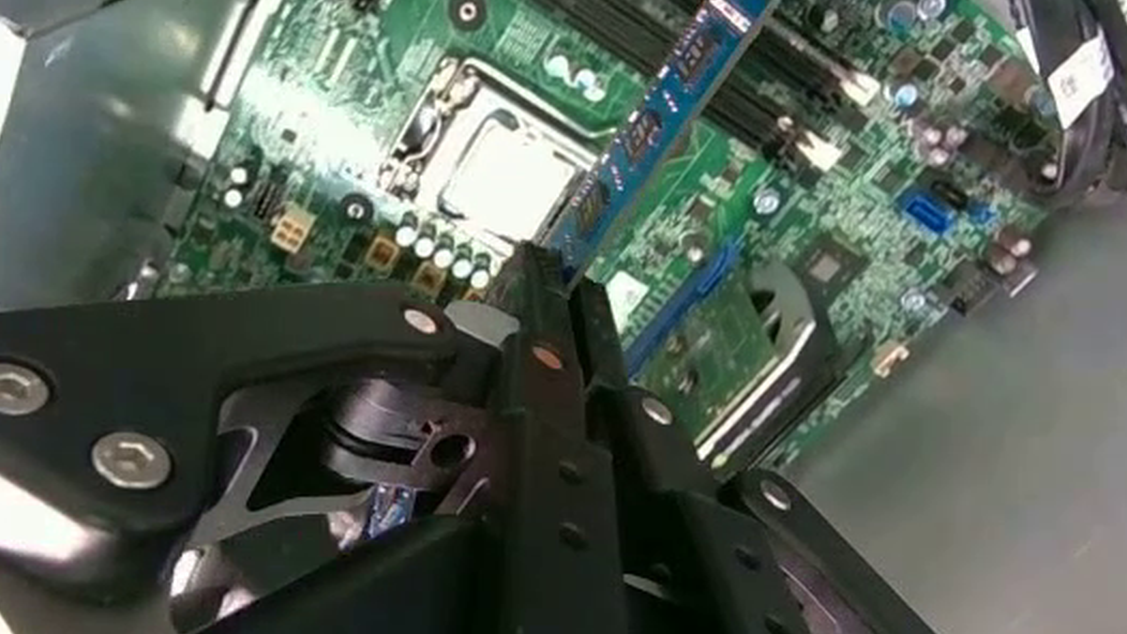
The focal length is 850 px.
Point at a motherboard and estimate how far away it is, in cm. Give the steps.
Position in the image: (483, 9)
Opposite edges: (274, 15), (1030, 255)
Size in the image = sqrt((1030 - 274)**2 + (255 - 15)**2) = 793 px
Physical size ~ 25.1 cm
Distance from the camera = focal length * physical size / size in the image = 850 * 25.1 / 793 = 26.9 cm
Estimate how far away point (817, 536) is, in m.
0.116
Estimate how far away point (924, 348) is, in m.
0.303
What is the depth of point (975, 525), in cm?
25.2
